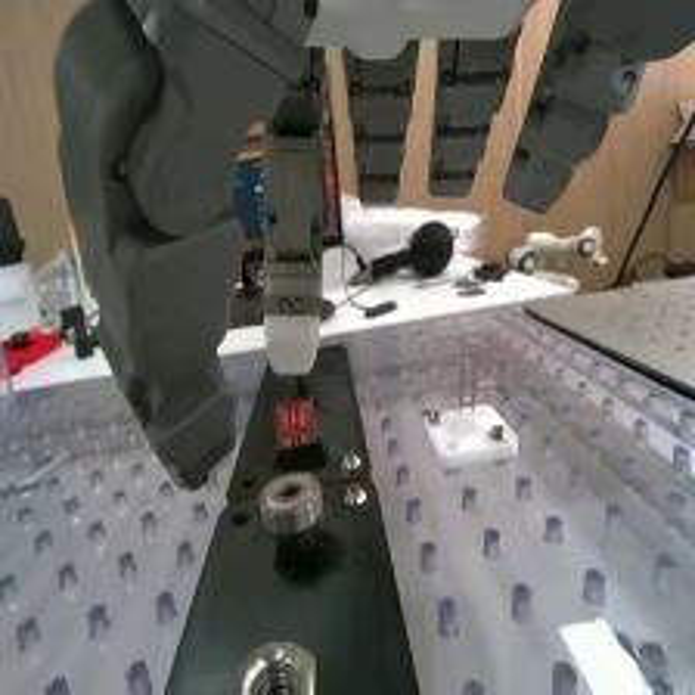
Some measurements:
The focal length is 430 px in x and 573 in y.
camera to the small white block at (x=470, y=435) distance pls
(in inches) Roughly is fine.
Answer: 8 inches.
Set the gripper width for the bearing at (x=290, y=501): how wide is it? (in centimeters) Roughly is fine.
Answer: 2 centimeters.
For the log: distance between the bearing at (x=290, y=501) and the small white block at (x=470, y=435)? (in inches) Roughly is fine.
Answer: 4 inches.
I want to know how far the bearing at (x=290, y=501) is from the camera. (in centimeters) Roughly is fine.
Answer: 15 centimeters.
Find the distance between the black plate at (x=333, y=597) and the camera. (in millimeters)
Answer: 134 millimeters.
